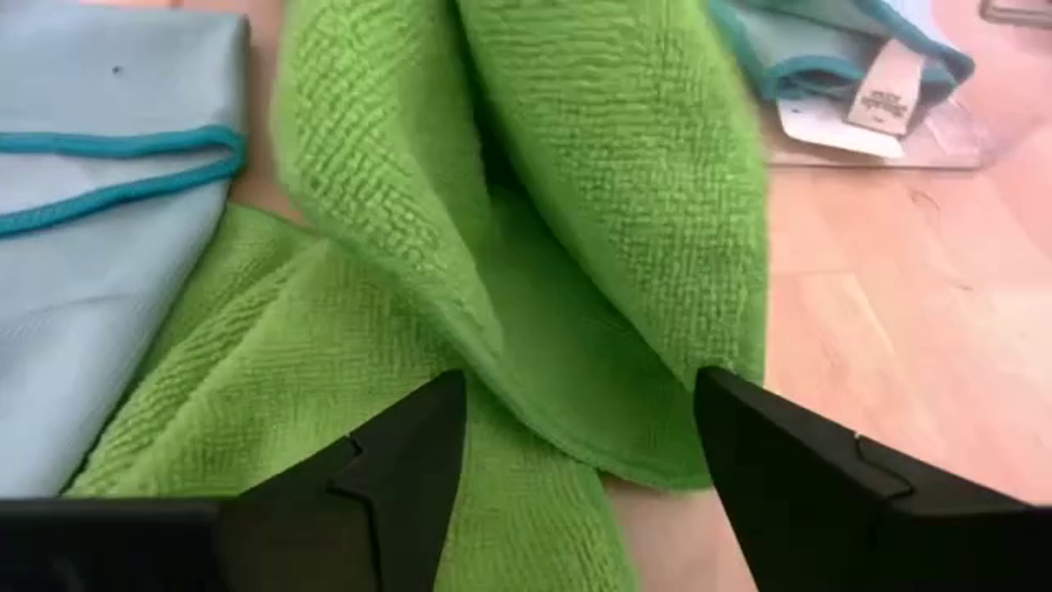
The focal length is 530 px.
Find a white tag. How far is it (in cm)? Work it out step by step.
Pixel: (890, 89)
Endpoints: (865, 78), (918, 96)
Size in the image = sqrt((918 - 865)**2 + (96 - 78)**2) = 56 px
Actual size ~ 2.4 cm
Depth = focal length * actual size / size in the image = 530 * 2.4 / 56 = 22.7 cm
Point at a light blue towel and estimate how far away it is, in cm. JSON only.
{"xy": [122, 96], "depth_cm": 16.5}
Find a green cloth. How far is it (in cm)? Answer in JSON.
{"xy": [429, 148], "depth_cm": 10.1}
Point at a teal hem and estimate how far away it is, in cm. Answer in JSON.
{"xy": [214, 137], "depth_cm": 15.9}
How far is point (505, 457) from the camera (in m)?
0.12
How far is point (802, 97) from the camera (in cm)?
22.1
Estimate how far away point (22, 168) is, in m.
0.15
